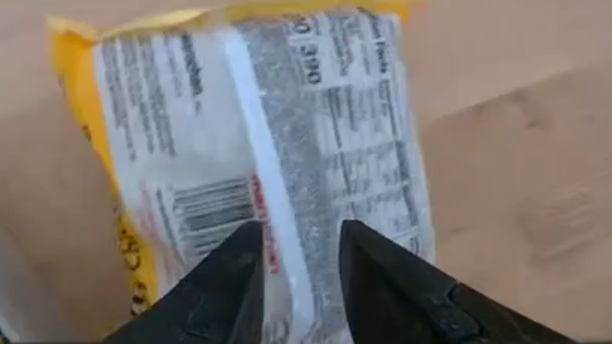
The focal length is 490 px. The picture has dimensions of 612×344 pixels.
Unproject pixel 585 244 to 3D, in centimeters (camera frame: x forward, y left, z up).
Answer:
(22.4, -12.2, -3.2)

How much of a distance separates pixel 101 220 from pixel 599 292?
214mm

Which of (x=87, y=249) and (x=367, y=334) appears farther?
(x=87, y=249)

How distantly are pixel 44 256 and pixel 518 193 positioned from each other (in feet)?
0.610

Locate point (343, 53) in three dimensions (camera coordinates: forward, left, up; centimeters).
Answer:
(14.7, -1.1, 3.6)

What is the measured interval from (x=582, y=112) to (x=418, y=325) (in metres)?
0.191

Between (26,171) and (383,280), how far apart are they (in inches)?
5.00

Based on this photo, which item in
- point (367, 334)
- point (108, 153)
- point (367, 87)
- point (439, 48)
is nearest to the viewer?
point (367, 334)

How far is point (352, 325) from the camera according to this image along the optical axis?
0.099 metres

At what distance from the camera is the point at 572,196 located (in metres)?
0.221

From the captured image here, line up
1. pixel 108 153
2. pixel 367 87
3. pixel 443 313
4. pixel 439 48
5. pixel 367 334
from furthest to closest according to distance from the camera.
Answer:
pixel 439 48
pixel 367 87
pixel 108 153
pixel 367 334
pixel 443 313

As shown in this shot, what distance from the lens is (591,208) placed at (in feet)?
0.737

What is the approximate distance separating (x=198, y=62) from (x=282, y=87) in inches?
0.97

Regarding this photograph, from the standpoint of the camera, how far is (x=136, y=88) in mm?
127

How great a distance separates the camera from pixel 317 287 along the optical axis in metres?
0.140

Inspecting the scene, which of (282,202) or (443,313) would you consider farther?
(282,202)

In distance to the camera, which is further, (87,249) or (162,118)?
(87,249)

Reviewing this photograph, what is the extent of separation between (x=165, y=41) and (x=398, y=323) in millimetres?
96

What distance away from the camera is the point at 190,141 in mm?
131

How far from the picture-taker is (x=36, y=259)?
0.153 m

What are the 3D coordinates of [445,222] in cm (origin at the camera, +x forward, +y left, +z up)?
(20.1, -5.5, -2.0)

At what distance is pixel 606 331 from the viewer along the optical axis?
0.229m

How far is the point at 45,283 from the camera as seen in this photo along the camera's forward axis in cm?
15.4
